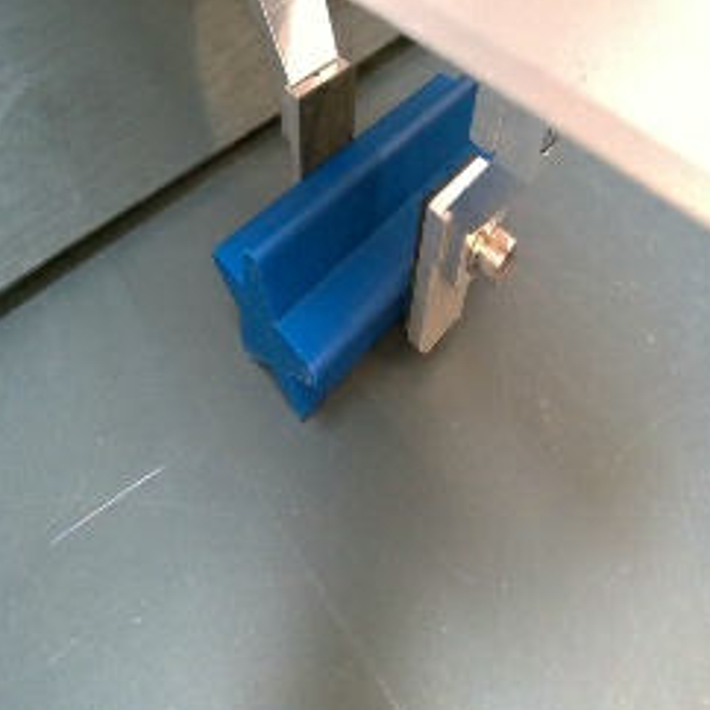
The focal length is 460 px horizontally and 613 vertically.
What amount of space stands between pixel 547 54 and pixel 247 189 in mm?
132

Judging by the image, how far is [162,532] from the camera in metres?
0.118

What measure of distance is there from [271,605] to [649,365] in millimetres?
127

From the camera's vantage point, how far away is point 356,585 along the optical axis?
0.114m

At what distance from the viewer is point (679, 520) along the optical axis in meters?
0.125

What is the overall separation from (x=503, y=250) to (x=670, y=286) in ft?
0.289

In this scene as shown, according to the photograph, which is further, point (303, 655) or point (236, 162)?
point (236, 162)

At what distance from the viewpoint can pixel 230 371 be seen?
0.462ft

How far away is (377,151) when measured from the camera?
141 mm

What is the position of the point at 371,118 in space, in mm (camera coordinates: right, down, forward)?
(7, -77, 199)

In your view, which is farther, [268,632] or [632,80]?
[268,632]

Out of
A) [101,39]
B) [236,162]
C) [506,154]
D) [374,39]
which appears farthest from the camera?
[374,39]

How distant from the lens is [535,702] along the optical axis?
10.5 cm

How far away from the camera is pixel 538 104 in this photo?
0.070 metres

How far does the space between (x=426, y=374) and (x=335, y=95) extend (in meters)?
0.071

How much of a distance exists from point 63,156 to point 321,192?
0.090 metres

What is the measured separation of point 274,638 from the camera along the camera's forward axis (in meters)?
0.108

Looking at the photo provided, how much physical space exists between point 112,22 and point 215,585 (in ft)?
0.466

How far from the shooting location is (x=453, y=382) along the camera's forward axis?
14.2 cm

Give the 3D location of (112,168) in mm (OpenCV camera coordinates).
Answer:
(-84, -49, 156)

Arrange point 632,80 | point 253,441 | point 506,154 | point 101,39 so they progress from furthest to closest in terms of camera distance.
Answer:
point 101,39
point 253,441
point 506,154
point 632,80

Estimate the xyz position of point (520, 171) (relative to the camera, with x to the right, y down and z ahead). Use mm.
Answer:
(38, -32, 106)
